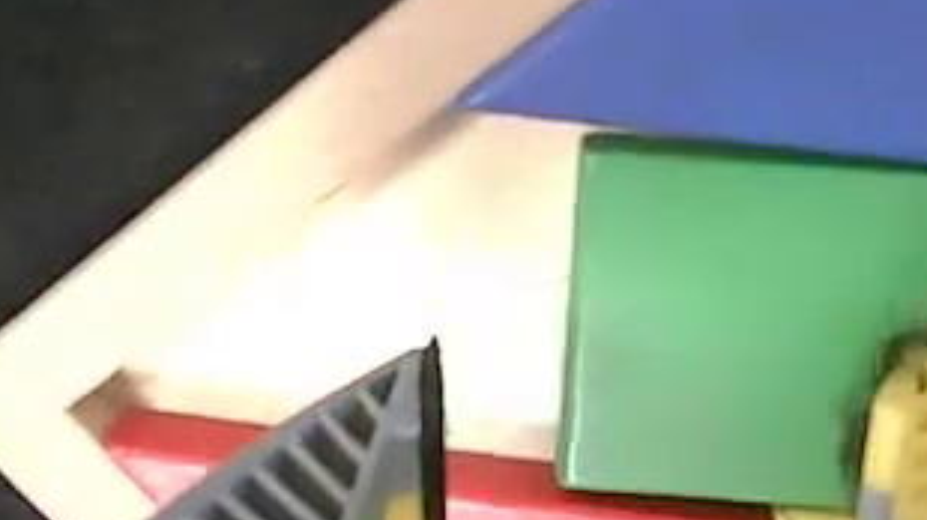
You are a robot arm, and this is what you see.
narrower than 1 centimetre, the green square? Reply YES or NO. NO
